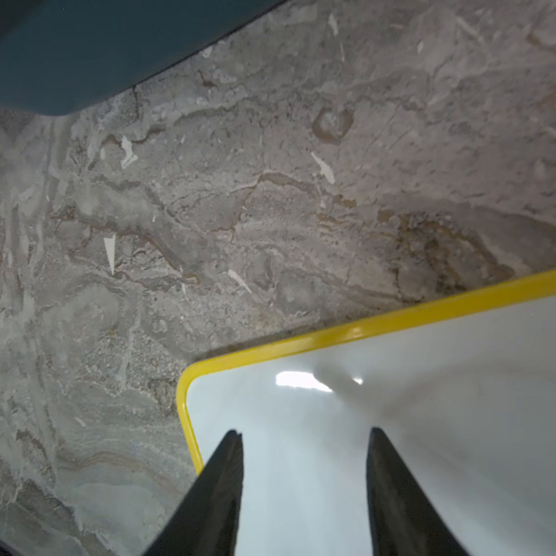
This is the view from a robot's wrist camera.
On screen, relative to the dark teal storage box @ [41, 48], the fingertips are lower.
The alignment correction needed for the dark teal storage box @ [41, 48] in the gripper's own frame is 3.3 inches left and 3.9 inches up.
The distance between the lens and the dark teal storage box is 3.9 inches.
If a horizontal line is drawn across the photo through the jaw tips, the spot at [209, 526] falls below it.
